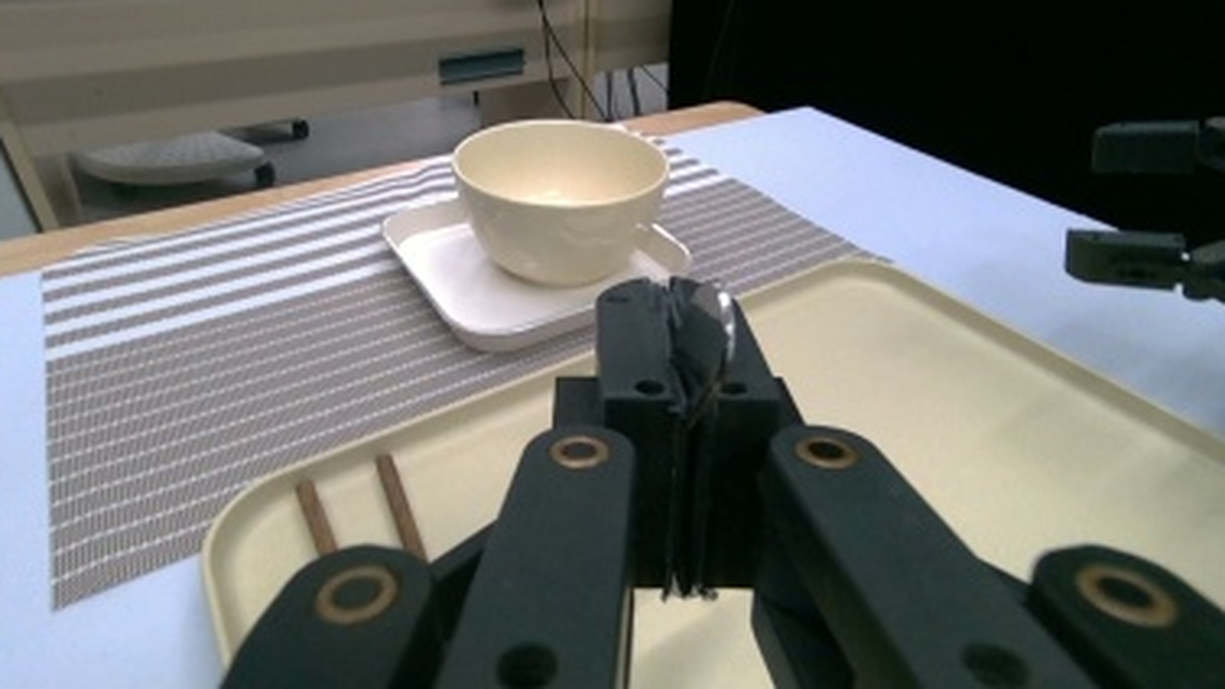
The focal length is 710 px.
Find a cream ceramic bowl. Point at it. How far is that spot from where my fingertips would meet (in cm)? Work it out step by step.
Where the fingertips would meet: at (650, 345), depth ≈ 11.4 cm
Cream ceramic bowl: at (560, 177), depth ≈ 44.6 cm
Ahead = object depth - fingertip depth = 44.6 - 11.4 = 33.2 cm
Right of the fingertips ≈ -2.9 cm
Down from the fingertips ≈ -8.4 cm
Straight-line distance = √(ahead² + right² + down²) = √(33.2² + (-2.9)² + (-8.4)²) = 34.4 cm
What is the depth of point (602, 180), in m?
0.445
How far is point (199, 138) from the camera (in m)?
1.822
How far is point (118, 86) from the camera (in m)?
1.251
